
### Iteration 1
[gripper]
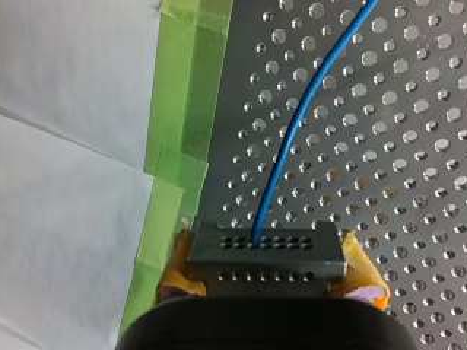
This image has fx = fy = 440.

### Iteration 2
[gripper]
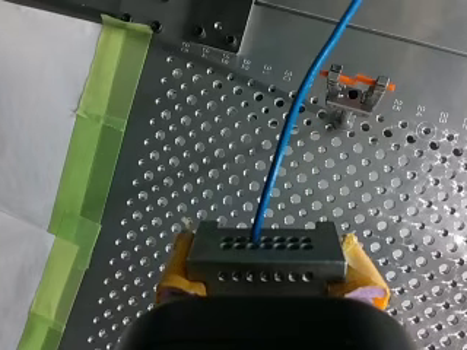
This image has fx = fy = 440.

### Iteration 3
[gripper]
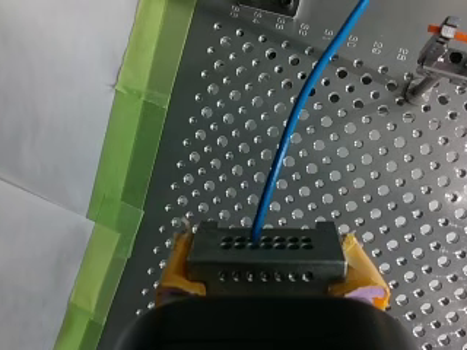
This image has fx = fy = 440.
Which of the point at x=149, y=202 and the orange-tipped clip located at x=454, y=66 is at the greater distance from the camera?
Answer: The point at x=149, y=202 is the farther one.
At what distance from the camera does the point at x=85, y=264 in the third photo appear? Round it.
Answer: Around 0.41 m.
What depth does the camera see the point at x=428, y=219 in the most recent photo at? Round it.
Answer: About 0.34 m.
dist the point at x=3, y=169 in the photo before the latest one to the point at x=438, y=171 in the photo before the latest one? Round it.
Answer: About 0.41 m, straight-line.
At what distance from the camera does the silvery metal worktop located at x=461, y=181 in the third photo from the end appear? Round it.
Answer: Close to 0.28 m.
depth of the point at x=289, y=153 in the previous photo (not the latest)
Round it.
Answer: 0.40 m.
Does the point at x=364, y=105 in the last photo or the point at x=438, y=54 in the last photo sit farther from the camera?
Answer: The point at x=364, y=105 in the last photo is deeper.
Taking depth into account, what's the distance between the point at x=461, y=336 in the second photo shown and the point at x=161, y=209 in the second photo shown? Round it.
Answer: ~0.29 m
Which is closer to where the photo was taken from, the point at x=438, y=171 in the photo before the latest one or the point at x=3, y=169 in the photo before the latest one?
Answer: The point at x=438, y=171 in the photo before the latest one, I think.
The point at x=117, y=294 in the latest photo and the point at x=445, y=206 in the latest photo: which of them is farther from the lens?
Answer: Probably the point at x=117, y=294 in the latest photo.
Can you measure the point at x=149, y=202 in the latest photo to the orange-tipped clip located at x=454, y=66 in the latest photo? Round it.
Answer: roughly 0.27 m
